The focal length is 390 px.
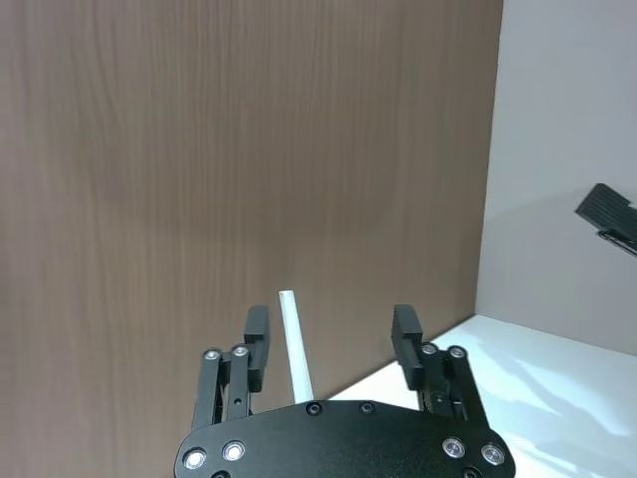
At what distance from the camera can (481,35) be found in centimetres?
61.5

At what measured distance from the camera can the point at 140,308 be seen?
0.283 meters

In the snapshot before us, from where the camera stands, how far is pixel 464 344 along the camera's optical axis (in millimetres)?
645

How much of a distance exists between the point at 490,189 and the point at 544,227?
0.114m

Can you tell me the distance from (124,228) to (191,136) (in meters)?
0.083

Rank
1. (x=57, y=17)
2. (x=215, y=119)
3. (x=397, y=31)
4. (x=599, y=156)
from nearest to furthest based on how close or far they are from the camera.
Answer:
(x=57, y=17)
(x=215, y=119)
(x=397, y=31)
(x=599, y=156)

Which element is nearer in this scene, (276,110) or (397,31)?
(276,110)

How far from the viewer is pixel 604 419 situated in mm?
446

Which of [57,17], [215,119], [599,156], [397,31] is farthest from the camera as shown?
[599,156]

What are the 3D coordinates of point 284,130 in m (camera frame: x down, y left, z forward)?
(-0.100, 0.030, 0.357)

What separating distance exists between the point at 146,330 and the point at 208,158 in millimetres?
138

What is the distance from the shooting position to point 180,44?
0.274 meters

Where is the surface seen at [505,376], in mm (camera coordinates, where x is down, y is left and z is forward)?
(188, -259, 537)

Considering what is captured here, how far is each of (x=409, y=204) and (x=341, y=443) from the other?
17.98 inches

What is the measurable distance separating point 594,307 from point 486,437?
0.665m

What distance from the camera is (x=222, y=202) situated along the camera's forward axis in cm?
32.1

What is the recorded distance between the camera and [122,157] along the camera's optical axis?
0.258 metres

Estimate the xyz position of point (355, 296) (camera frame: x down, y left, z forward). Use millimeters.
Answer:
(68, -47, 482)

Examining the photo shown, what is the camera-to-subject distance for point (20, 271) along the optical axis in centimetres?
22.6

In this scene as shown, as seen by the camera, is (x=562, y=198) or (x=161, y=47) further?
(x=562, y=198)

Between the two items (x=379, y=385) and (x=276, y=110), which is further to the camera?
(x=379, y=385)

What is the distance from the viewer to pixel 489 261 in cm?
73.3

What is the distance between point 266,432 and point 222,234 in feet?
0.749
